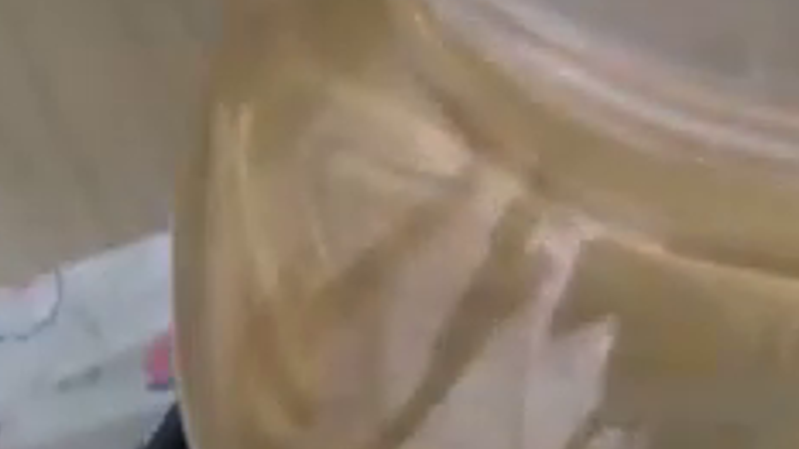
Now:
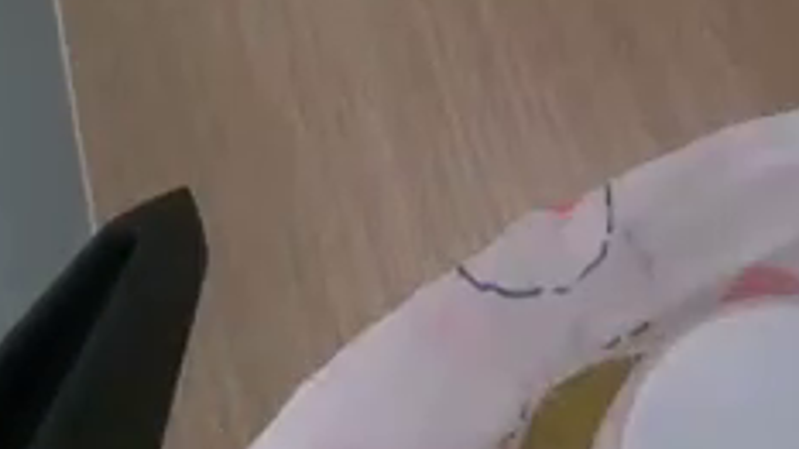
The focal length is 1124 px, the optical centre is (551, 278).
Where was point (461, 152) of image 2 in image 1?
out of view
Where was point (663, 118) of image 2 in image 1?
[114, 231]
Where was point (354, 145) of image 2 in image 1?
out of view
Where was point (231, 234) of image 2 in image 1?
out of view
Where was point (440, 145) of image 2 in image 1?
out of view
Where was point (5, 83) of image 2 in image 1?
out of view
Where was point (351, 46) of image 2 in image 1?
out of view
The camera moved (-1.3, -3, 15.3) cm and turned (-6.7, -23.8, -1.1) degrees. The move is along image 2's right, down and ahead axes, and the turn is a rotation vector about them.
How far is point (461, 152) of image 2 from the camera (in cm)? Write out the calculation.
Same point in image 1: out of view, so can't triangulate
Depth ≈ 34.2 cm
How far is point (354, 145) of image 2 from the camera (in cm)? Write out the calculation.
Same point in image 1: out of view, so can't triangulate
Depth ≈ 34.2 cm
